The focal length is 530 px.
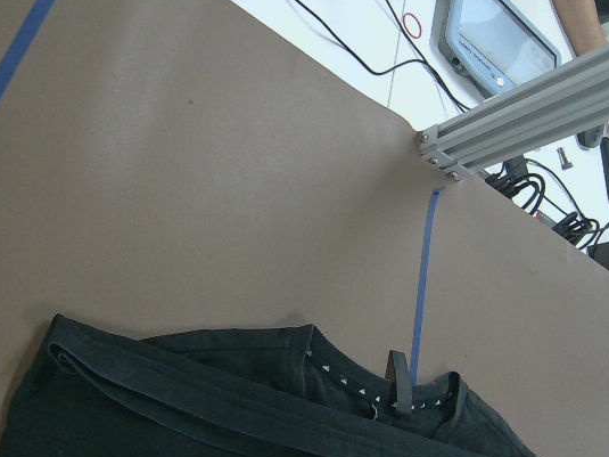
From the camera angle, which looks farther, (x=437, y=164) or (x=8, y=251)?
(x=437, y=164)

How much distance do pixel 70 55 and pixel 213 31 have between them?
0.128m

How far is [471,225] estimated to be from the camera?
60.1 centimetres

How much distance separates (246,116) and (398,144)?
185mm

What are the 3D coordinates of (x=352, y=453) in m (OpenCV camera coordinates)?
(0.037, 0.176, 0.416)

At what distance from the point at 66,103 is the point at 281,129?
180 mm

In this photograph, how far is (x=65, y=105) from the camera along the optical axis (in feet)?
1.161

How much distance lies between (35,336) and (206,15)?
0.290m

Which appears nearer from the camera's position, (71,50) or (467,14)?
(71,50)

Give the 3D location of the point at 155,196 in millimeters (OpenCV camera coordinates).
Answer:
(-107, -23, 378)

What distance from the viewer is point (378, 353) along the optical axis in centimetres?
46.8

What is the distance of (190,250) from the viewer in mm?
384

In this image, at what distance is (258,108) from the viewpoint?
1.496 ft

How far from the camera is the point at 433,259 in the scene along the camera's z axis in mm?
547

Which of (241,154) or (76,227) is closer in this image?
(76,227)

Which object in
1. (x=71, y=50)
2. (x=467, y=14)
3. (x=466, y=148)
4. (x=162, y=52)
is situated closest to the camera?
(x=71, y=50)

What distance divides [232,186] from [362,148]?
160 millimetres

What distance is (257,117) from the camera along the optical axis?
454 millimetres

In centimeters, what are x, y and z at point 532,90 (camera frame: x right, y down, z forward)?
(20.3, -12.3, 48.1)

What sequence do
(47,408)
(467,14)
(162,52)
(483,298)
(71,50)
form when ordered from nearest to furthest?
(47,408) < (71,50) < (162,52) < (483,298) < (467,14)

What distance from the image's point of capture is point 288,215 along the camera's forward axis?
446 mm

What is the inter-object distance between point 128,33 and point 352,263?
0.264 metres

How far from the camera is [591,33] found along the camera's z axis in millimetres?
1142
